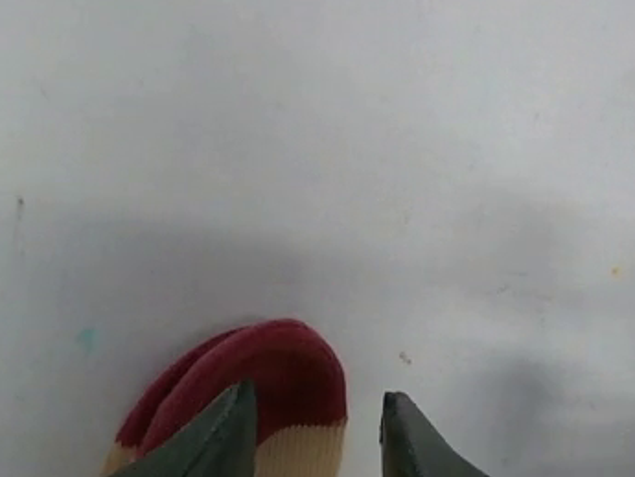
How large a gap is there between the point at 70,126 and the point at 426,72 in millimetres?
113

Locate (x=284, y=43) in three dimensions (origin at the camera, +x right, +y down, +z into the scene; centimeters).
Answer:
(-0.9, -5.5, 21.4)

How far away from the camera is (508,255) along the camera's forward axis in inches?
10.14

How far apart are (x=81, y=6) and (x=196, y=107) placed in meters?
0.04

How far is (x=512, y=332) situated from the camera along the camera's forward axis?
0.852 feet

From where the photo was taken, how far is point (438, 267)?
0.24 metres

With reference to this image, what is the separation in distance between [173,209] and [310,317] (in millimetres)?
53

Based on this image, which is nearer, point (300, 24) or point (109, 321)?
point (109, 321)

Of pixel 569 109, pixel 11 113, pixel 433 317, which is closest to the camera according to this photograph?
pixel 11 113

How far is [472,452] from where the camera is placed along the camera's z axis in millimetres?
252

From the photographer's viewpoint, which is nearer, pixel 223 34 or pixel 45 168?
pixel 45 168

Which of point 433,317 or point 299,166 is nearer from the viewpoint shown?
point 299,166

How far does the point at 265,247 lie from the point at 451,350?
7.9 cm

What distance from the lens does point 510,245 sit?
0.26 meters

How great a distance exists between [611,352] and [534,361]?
0.04 metres

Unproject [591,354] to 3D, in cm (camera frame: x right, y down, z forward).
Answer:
(11.0, 4.6, 28.0)

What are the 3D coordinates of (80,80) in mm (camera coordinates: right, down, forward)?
(-59, -39, 188)

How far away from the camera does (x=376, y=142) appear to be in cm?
23.0

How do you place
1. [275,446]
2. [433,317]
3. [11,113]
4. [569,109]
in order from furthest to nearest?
[569,109]
[433,317]
[275,446]
[11,113]

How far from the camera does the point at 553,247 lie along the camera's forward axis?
26.8cm

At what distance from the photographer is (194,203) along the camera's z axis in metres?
0.20

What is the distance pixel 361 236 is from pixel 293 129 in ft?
0.13

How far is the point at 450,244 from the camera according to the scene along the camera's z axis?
24.5 cm
